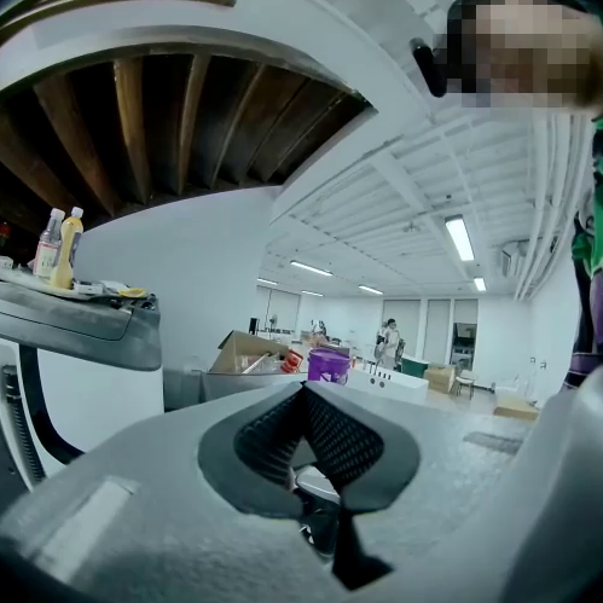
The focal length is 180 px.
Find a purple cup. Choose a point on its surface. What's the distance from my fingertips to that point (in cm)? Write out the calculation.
Where the fingertips would meet: at (318, 375), depth: about 11.0 cm
Purple cup: at (329, 366), depth: about 61.9 cm
Forward = object depth - fingertip depth = 61.9 - 11.0 = 50.9 cm
Right of the fingertips: about 7.6 cm
Down from the fingertips: about 21.4 cm
Distance = sqrt(forward^2 + right^2 + down^2) = sqrt(50.9^2 + 7.6^2 + 21.4^2) = 55.7 cm
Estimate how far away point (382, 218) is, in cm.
234.1
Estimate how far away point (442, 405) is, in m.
2.715
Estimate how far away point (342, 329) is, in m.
5.466
